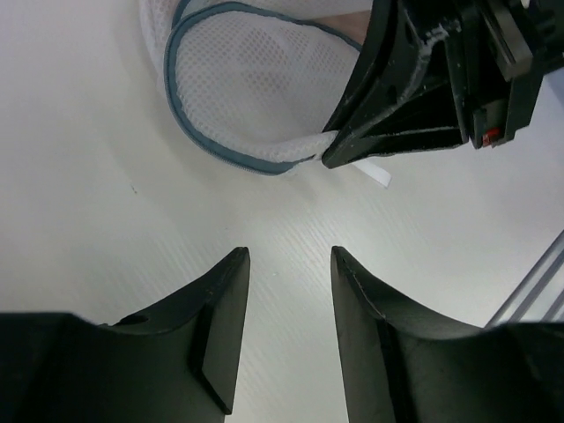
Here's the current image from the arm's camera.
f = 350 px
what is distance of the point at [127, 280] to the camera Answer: 0.224 m.
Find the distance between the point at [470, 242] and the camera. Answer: 0.332 m.
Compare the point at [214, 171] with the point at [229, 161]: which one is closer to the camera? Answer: The point at [229, 161].
